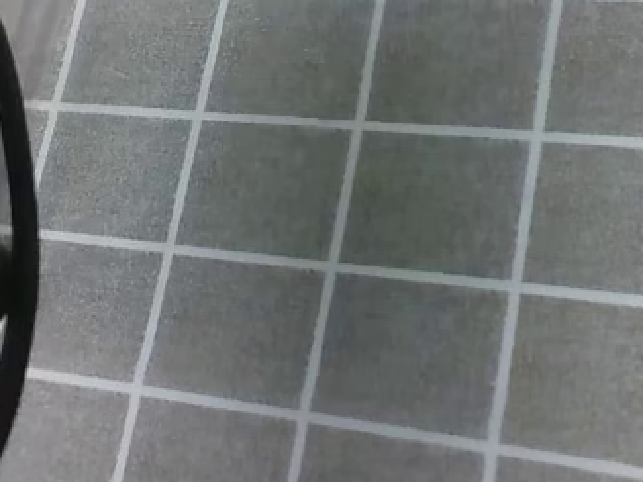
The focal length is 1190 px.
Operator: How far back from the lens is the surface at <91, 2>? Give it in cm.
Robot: 34.5
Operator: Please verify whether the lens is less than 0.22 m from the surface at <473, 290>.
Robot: no
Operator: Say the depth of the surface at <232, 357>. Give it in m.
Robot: 0.301
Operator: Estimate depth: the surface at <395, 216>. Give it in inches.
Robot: 11.7
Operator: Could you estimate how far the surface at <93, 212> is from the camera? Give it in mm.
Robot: 327
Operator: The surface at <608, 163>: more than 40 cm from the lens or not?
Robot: no
